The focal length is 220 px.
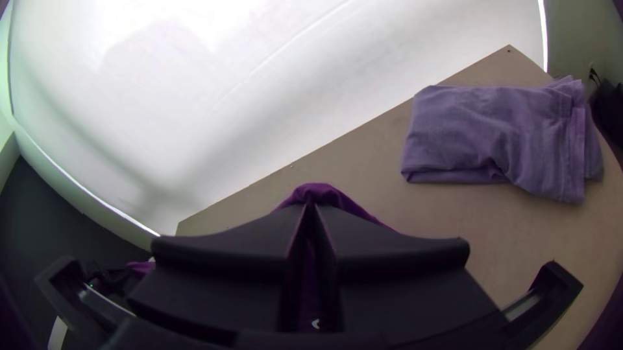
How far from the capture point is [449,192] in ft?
0.83

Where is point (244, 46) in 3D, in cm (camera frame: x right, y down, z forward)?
(-12.4, -18.8, 36.9)

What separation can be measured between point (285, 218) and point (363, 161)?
32.5 centimetres

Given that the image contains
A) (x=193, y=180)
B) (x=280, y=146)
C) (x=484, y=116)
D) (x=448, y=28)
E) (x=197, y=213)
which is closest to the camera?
(x=484, y=116)

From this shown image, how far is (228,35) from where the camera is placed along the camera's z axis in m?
0.35

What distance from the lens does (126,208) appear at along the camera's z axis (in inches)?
30.77

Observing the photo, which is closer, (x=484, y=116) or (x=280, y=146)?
(x=484, y=116)

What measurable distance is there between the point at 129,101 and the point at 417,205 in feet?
2.16

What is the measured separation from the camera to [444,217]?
241mm

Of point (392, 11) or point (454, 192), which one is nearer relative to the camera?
point (454, 192)

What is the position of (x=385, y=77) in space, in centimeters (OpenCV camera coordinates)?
(14.9, -14.4, 41.8)

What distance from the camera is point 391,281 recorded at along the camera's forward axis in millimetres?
37

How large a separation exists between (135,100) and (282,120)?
0.39 metres

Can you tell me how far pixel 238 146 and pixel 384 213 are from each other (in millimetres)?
383

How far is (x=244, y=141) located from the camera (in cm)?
52.5

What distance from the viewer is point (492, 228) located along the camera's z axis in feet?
0.62

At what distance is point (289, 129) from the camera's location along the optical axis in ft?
1.65

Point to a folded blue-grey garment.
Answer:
[494,137]
